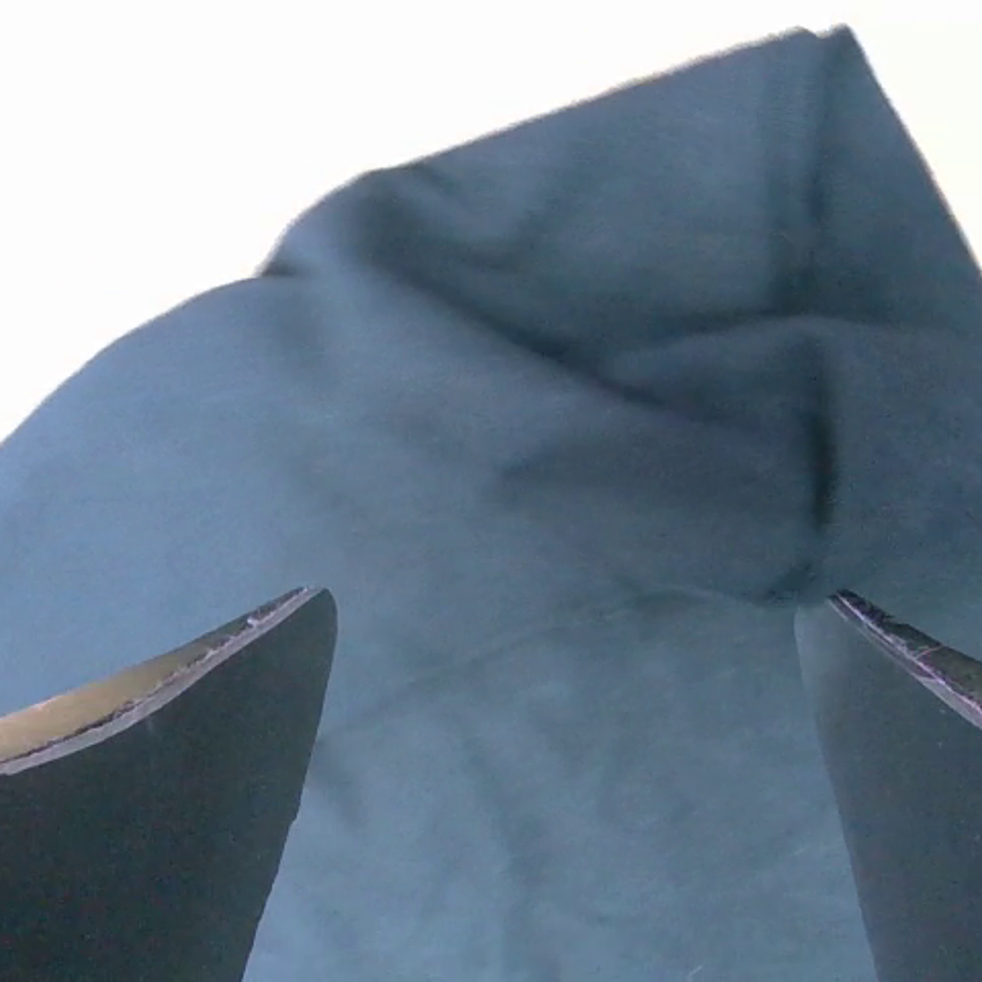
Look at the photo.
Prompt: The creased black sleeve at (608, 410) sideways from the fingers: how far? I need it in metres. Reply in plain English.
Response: The off-center distance of the creased black sleeve at (608, 410) from the gripper centerline is 0.009 m right.

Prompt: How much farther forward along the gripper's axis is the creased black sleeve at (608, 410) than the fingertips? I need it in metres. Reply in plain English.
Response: The approach depth from the fingertips to the creased black sleeve at (608, 410) is about 0.053 m.

